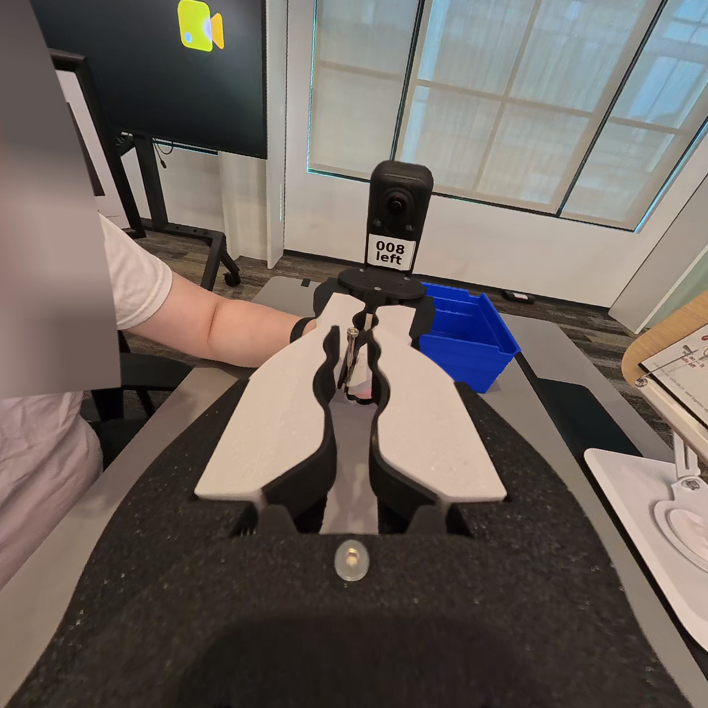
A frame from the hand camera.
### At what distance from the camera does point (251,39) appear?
Roughly 1.194 m.

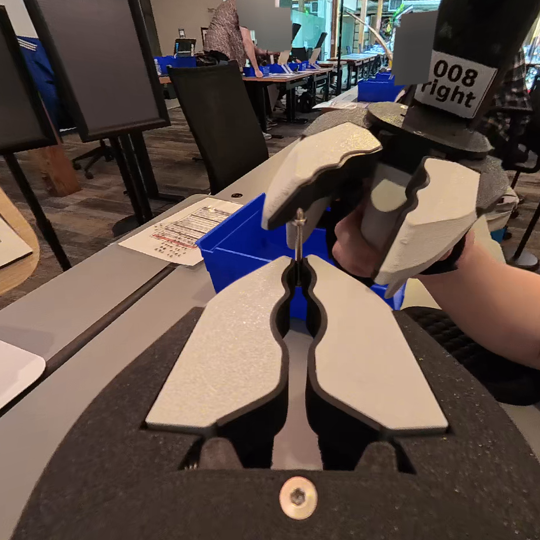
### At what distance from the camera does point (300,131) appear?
Roughly 4.705 m.

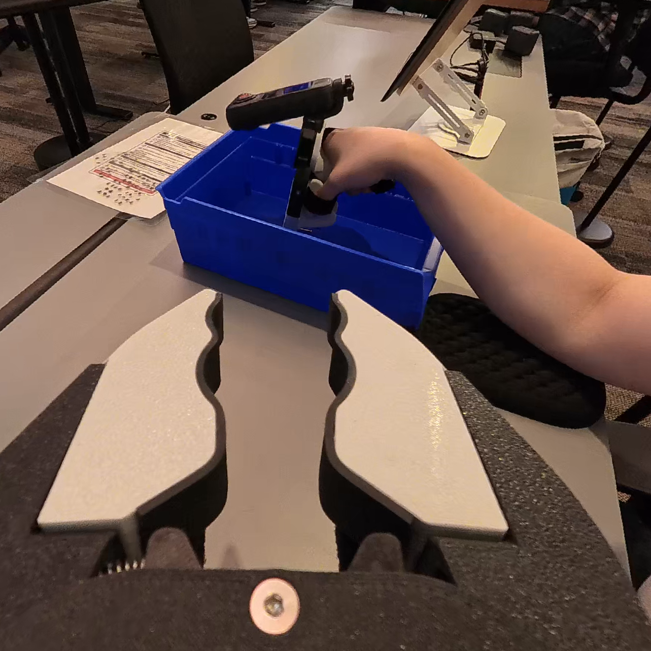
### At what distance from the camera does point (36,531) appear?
Roughly 0.056 m.

